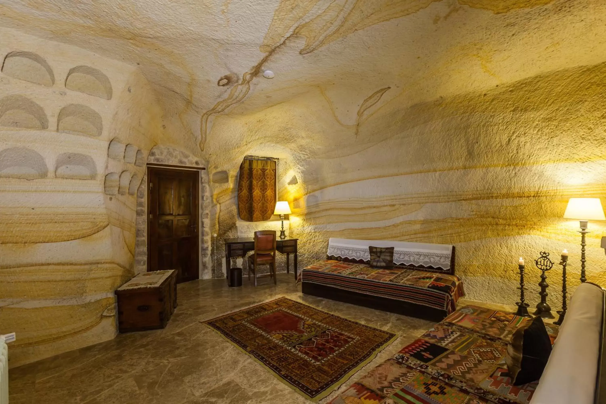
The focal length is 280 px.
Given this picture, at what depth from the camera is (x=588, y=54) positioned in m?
2.74

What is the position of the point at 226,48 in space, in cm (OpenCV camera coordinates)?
(-73, -146, 267)

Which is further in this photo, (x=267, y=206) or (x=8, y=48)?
(x=267, y=206)

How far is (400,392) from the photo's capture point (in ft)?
4.25

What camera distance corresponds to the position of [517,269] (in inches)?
129

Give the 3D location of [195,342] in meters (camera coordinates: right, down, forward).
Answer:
(-1.04, 1.35, 2.70)

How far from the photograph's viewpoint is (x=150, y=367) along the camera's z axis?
7.48 feet

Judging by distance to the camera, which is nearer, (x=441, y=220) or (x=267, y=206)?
(x=441, y=220)

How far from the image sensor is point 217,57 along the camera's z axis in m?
2.81

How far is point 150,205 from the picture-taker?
4406 mm

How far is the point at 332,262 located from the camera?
4410 millimetres

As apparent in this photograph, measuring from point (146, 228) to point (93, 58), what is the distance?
2545 millimetres

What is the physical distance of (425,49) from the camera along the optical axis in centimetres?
304

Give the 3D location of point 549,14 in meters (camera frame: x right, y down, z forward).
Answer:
(2.14, -1.63, 2.43)

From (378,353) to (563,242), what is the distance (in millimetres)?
2408

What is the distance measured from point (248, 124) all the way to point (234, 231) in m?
1.97

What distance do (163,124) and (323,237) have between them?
3138mm

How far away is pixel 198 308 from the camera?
3.57m

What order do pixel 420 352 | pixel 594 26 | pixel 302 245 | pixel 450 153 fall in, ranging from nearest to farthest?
pixel 420 352 < pixel 594 26 < pixel 450 153 < pixel 302 245

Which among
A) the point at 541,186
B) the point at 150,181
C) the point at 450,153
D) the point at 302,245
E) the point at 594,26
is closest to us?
the point at 594,26

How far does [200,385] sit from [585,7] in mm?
4305

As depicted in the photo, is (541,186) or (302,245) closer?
(541,186)

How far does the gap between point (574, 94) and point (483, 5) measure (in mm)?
1455
